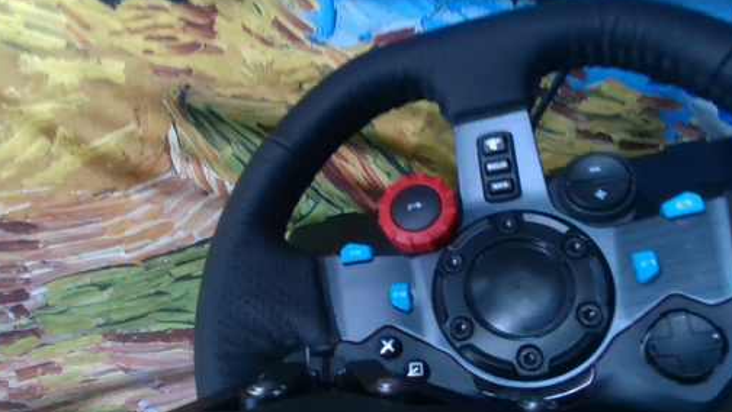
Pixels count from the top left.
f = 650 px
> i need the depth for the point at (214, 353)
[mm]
Approximately 275 mm
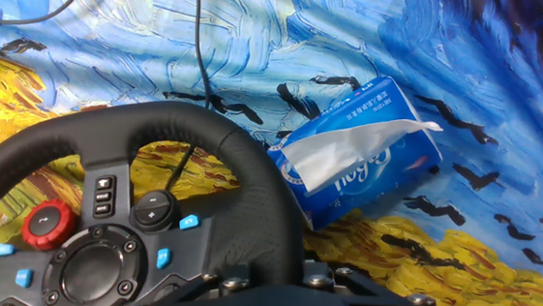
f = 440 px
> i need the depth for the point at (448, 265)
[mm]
Approximately 462 mm
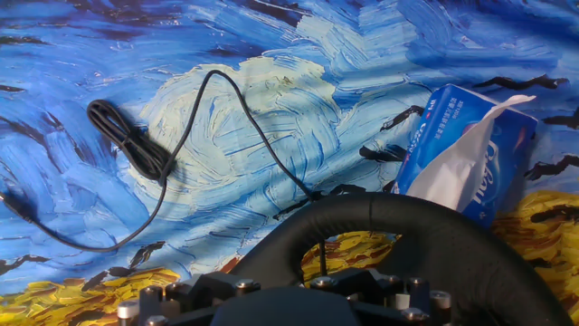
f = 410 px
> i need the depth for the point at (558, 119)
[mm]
Approximately 425 mm
